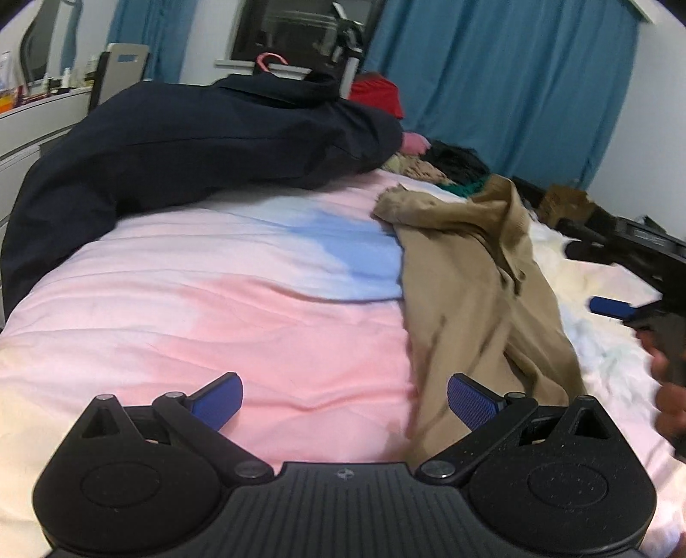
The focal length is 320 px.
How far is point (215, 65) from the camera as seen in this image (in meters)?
1.484

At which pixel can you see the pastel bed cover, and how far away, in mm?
(240, 301), 259 mm

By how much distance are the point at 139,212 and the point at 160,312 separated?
20.8 cm

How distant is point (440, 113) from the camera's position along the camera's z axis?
4.978 feet

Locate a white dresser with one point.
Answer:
(30,125)

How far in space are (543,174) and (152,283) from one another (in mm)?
2223

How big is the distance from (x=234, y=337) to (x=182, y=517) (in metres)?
0.194

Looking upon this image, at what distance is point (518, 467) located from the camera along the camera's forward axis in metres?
0.056

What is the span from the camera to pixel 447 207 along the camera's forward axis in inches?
16.26

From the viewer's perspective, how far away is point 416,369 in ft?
0.812

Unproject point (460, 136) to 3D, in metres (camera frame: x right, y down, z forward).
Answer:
(0.655, -0.951, 1.589)

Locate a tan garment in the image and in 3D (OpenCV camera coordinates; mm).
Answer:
(476, 292), at (151, -10, 351)

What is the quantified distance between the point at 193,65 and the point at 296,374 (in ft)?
7.244

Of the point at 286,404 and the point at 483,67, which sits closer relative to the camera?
the point at 286,404

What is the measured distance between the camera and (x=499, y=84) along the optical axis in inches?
54.63

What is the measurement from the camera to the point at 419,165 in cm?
138.0

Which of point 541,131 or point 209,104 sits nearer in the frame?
point 209,104

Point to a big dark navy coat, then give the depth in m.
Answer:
[193, 150], 0.314 m

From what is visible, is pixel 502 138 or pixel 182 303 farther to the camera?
pixel 502 138

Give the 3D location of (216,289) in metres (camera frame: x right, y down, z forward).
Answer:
(-0.112, -0.010, 0.260)

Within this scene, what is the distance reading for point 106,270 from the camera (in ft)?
0.813
